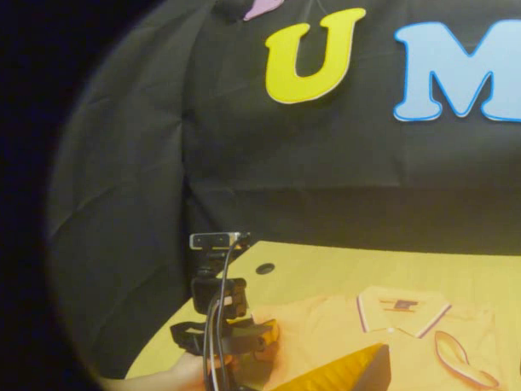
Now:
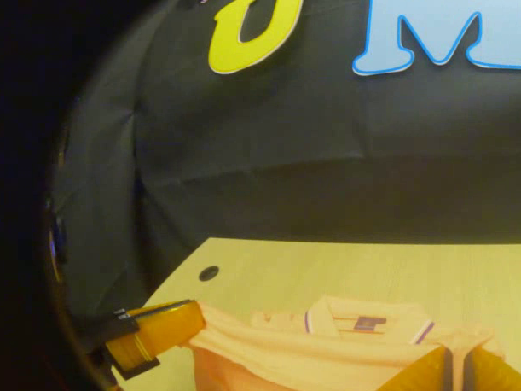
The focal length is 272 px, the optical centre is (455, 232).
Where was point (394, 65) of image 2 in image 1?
[426, 114]
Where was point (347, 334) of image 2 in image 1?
[389, 312]
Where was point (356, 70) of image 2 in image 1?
[396, 116]
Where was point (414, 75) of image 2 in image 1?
[442, 123]
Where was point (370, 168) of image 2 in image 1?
[406, 194]
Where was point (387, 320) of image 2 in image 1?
[418, 303]
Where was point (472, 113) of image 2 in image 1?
[484, 156]
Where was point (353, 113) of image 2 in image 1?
[394, 151]
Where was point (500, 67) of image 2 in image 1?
[506, 119]
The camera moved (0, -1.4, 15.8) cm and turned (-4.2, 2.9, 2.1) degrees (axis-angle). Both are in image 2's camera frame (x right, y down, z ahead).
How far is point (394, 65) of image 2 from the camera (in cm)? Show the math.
Match in image 1: (426, 114)
Lens distortion: too large to triangulate
Depth by eye ≈ 37.1 cm
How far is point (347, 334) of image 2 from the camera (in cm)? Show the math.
Match in image 1: (389, 312)
Lens distortion: too large to triangulate
Depth by eye ≈ 31.1 cm
